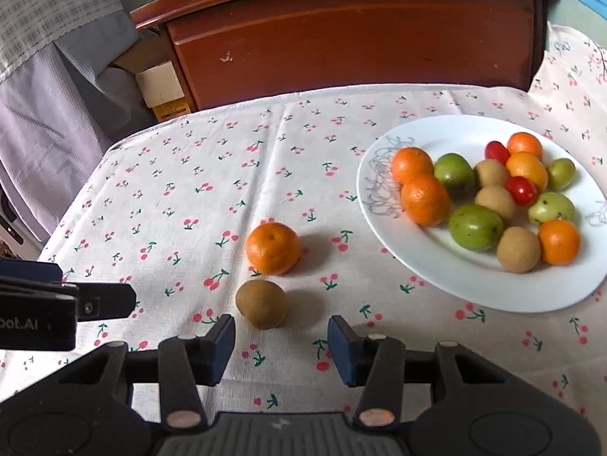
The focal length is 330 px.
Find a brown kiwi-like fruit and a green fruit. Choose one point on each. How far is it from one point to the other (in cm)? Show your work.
Brown kiwi-like fruit: at (260, 302), depth ~ 16.9 cm
Green fruit: at (476, 228), depth ~ 15.8 cm
Gap in the image plane ~ 12.5 cm
Depth gap = 16.9 - 15.8 = 1.1 cm
Straight-line distance = sqrt(gap in the image plane**2 + depth gap**2) = sqrt(12.5**2 + 1.1**2) = 12.5 cm
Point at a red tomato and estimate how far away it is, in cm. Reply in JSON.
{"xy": [520, 188], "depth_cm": 16.4}
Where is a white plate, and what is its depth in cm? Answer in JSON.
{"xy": [476, 278], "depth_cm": 15.6}
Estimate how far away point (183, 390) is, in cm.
6.7
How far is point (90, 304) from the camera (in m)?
0.138
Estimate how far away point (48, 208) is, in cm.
53.3
